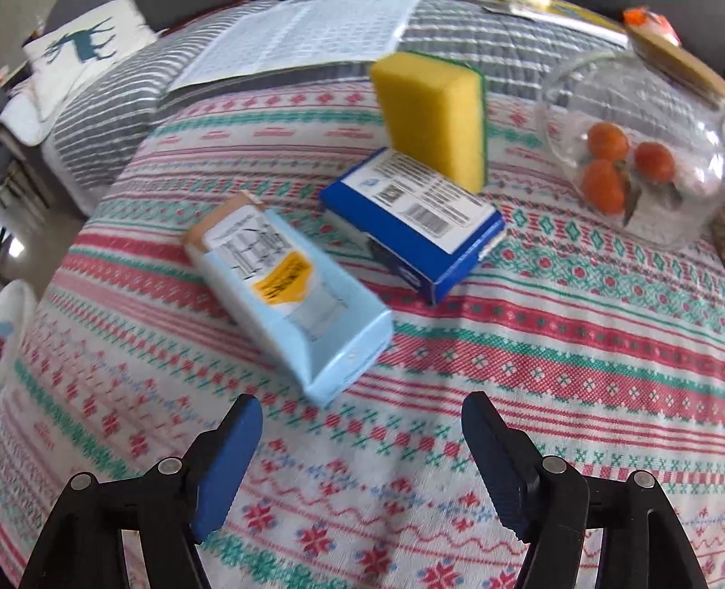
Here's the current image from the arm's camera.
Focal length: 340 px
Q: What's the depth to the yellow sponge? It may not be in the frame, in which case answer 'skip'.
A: 141 millimeters.
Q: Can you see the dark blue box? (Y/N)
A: Y.
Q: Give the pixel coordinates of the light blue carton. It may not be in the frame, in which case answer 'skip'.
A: (x=290, y=290)
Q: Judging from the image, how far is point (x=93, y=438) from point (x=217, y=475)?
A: 174 millimeters.
